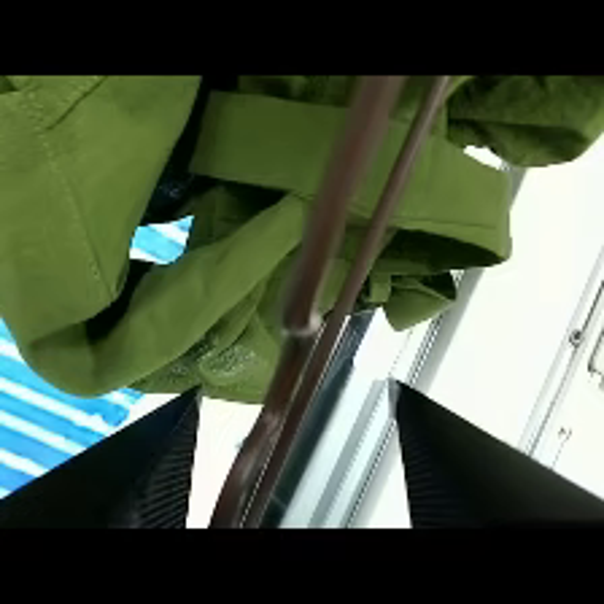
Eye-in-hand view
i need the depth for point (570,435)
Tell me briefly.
Around 38.9 cm.
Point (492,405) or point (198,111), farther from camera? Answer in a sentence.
Point (492,405) is more distant.
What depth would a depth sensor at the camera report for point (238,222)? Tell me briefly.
Maybe 24.3 cm.
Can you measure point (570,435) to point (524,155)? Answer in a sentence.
The distance is about 21.7 cm.
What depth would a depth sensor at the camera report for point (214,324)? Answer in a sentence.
I'd estimate 25.4 cm.
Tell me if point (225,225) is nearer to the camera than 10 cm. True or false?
false
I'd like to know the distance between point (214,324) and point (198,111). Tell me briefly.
roughly 8.0 cm
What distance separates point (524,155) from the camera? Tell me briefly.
Depth: 24.0 cm.
